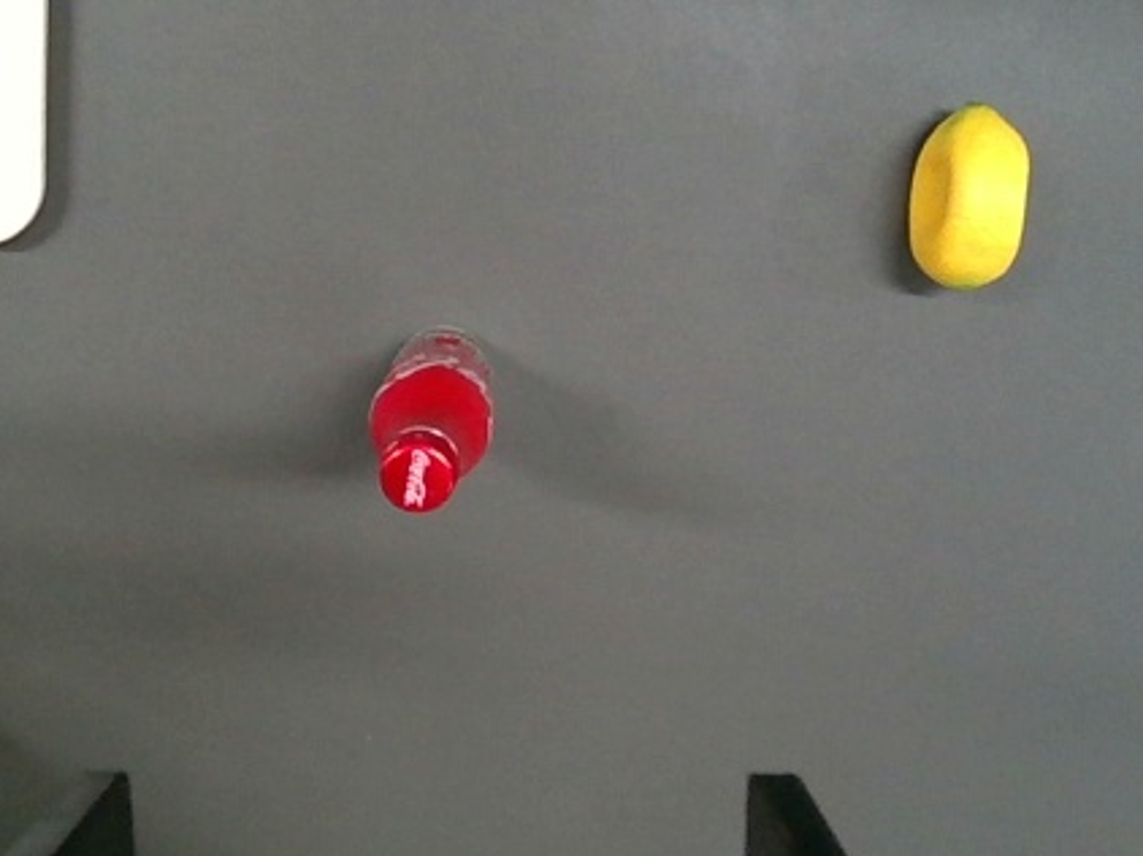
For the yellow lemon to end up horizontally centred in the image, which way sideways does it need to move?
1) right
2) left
2
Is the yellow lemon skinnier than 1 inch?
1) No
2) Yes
1
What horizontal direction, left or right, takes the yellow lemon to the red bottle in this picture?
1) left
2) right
1
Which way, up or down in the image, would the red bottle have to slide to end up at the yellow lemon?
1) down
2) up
2
